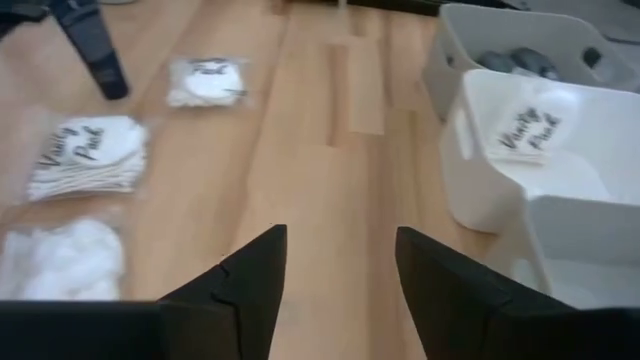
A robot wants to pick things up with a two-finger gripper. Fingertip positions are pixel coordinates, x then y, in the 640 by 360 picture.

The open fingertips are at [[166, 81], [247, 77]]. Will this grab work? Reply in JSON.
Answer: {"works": true}

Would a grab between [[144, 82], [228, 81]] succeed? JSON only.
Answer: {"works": false, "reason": "finger_hits_object"}

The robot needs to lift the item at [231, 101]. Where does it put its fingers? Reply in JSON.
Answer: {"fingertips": [[167, 86], [250, 88]]}

